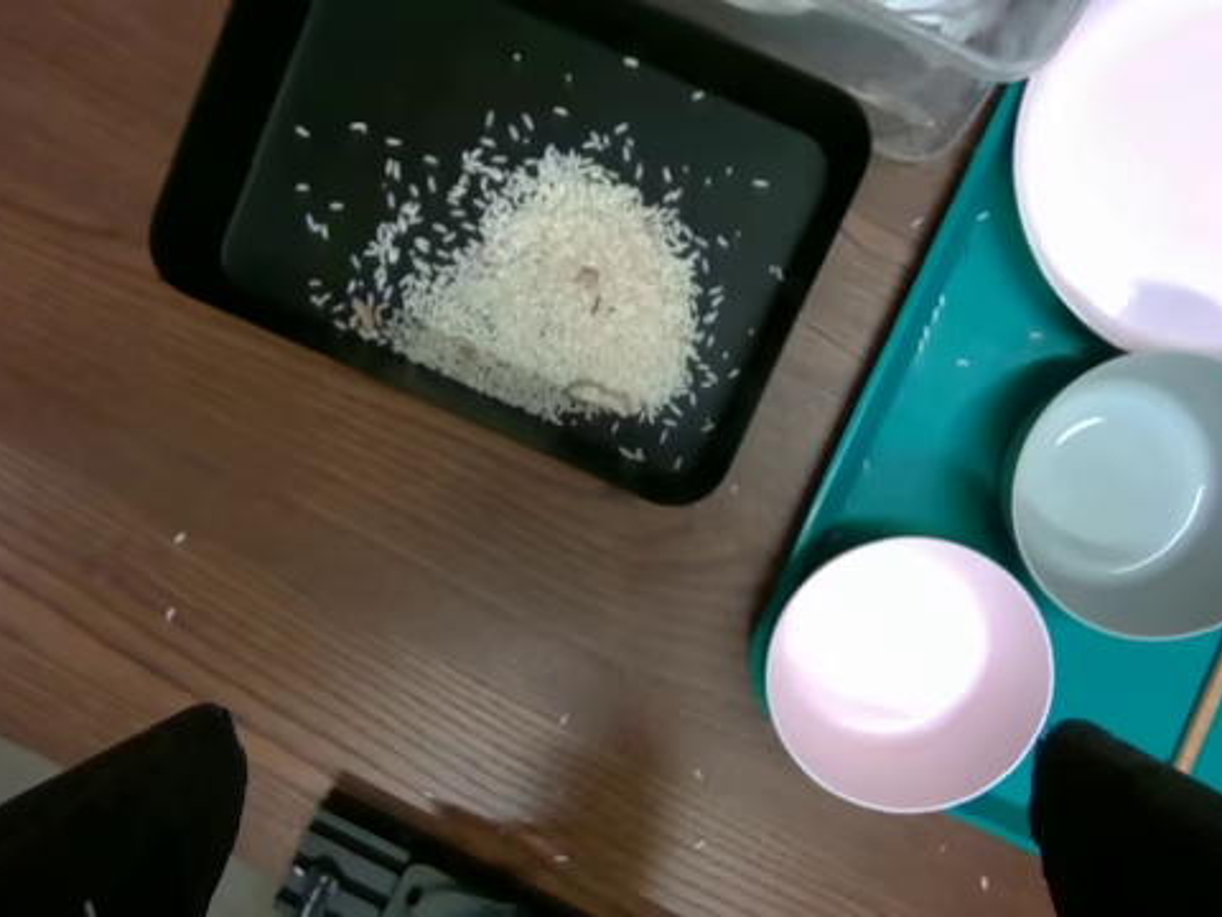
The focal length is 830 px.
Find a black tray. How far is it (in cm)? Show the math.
Position in the image: (324, 64)
Edges: (213, 58), (795, 316)
Apparent span = √((795 - 213)² + (316 - 58)²) = 637 px
Real span ≈ 27.4 cm
Depth = focal length · real span / apparent span = 830 · 27.4 / 637 = 35.7 cm
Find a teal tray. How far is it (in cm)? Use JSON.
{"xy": [991, 345], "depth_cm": 37.5}
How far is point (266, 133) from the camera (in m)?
0.38
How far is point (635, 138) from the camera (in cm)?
37.1
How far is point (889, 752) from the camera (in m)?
0.38
